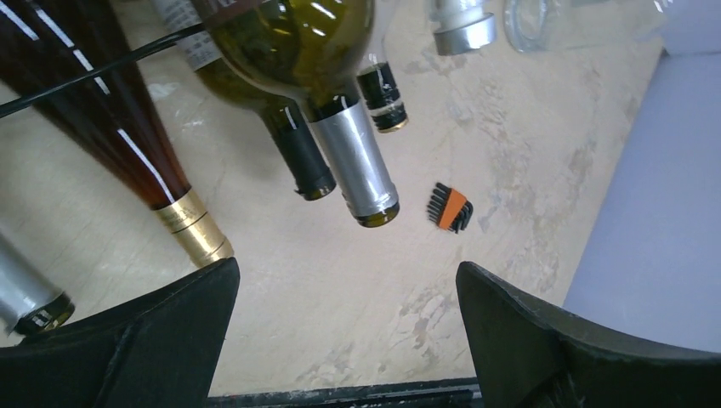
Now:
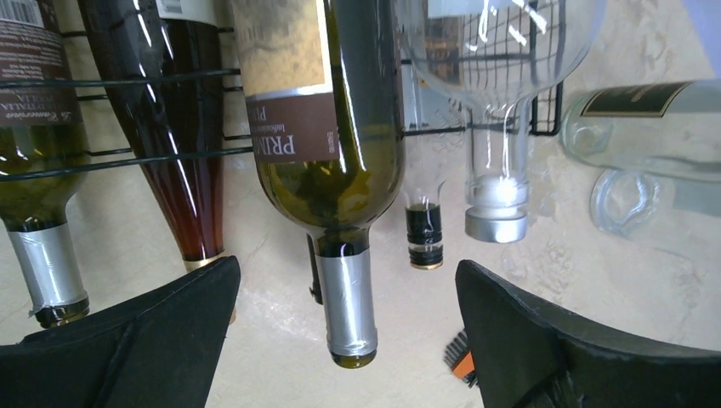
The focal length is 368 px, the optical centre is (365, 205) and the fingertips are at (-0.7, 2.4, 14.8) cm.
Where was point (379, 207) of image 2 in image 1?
[361, 48]
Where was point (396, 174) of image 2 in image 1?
[371, 7]
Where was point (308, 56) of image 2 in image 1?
out of view
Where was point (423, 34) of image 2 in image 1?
out of view
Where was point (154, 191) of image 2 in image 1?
[88, 151]
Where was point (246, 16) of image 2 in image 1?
out of view
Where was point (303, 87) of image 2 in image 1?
out of view
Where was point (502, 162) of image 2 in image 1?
out of view
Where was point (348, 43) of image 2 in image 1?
out of view
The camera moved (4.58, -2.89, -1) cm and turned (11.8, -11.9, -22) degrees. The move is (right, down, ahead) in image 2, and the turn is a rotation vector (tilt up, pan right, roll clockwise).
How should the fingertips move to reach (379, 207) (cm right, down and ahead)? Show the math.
In image 1: (361, 48)
Lens distortion: small
Corrected for the turn = (361, 48) rotated by (-11.8, 11.9, 22) degrees = (479, 150)
Disparity in x = 479 − 379 = 100 px
Pixels from centre = 479 − 365 = 114 px
Depth = (focal length × move right − pixels from centre × move ahead) / disparity = (368 × 4.58 − 114 × (-1)) / 100 = (1685.44 − (-114)) / 100 = 1799.44 / 100 = 18.0 cm
Right of the camera = (x − centre x) × depth / focal length = (379 − 365) × 18.0 / 368 = 0.7 cm
Down from the camera = (y − centre y) × depth / focal length = (207 − 205) × 18.0 / 368 = 0.1 cm
From the fingertips = (right, down, depth) − fingertips = (0.7, 0.1, 18.0) − (-0.7, 2.4, 14.8) = (1.4, -2.3, 3.2) cm
Is that point where the fingertips would close? no
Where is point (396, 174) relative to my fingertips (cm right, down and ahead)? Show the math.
In image 1: (371, 7)
Lens distortion: small
Corrected for the turn = (371, 7) rotated by (-11.8, 11.9, 22) degrees = (502, 118)
Disparity in x = 502 − 396 = 106 px
Pixels from centre = 502 − 365 = 137 px
Depth = (focal length × move right − pixels from centre × move ahead) / disparity = (368 × 4.58 − 137 × (-1)) / 106 = (1685.44 − (-137)) / 106 = 1822.44 / 106 = 17.2 cm
Right of the camera = (x − centre x) × depth / focal length = (396 − 365) × 17.2 / 368 = 1.4 cm
Down from the camera = (y − centre y) × depth / focal length = (174 − 205) × 17.2 / 368 = -1.4 cm
From the fingertips = (right, down, depth) − fingertips = (1.4, -1.4, 17.2) − (-0.7, 2.4, 14.8) = (2.1, -3.8, 2.4) cm
Is that point where the fingertips would close? no
